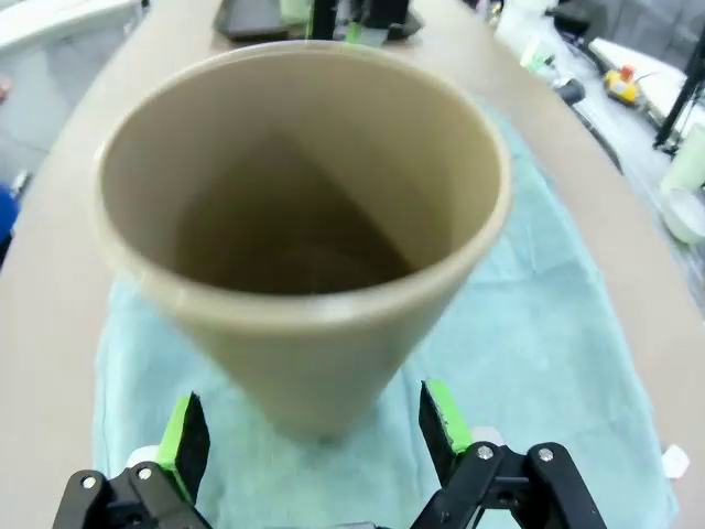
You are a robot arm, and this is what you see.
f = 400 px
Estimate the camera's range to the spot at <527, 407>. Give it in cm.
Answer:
about 20.7 cm
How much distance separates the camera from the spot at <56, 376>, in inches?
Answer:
about 7.9 in
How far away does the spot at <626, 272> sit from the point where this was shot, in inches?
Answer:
about 11.0 in
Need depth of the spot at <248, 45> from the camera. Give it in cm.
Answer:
about 44.8 cm
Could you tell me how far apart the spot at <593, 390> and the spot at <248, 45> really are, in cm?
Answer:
about 51.7 cm
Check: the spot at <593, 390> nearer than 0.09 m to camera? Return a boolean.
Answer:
false
